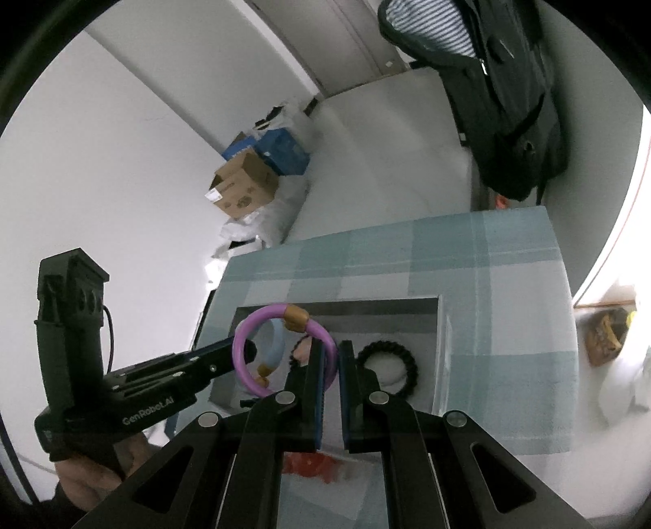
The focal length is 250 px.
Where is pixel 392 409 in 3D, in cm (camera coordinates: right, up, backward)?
(1.9, -4.0, -7.1)

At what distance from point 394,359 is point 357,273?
3.93 inches

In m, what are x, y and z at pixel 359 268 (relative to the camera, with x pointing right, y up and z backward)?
(0.027, 0.015, -0.254)

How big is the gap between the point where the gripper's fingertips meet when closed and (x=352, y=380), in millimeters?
41

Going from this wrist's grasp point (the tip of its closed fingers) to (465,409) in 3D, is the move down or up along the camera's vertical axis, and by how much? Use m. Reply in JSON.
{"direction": "down", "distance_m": 0.052}

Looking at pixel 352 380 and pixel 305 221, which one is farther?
pixel 305 221

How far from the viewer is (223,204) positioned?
1052 mm

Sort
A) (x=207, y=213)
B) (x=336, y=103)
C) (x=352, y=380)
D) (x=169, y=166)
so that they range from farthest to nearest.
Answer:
(x=336, y=103) > (x=207, y=213) > (x=169, y=166) > (x=352, y=380)

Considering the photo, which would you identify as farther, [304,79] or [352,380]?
[304,79]

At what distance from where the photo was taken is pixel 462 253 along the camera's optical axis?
0.653 ft

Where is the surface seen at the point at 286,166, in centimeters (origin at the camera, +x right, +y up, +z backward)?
(-23.7, 60.1, -118.8)

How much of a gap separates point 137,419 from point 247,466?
8.1 cm

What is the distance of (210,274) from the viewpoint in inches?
41.79

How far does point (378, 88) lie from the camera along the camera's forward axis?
1526 millimetres

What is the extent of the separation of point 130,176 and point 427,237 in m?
1.143

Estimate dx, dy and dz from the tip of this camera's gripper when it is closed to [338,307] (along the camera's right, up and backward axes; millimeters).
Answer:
(3, 19, -47)

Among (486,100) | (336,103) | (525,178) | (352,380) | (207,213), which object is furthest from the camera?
(336,103)

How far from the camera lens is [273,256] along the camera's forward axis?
1.112ft

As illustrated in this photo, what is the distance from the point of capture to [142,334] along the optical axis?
80.0cm

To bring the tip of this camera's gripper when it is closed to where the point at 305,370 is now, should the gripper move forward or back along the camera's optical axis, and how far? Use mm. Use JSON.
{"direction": "back", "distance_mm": 31}

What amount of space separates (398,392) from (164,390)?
0.503 ft

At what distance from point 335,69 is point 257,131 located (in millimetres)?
1292

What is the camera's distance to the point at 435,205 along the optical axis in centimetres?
76.4

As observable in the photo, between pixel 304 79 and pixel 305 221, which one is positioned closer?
pixel 305 221

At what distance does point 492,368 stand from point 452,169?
34.51 inches

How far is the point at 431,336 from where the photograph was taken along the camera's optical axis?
0.178m

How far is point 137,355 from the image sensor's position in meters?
0.770
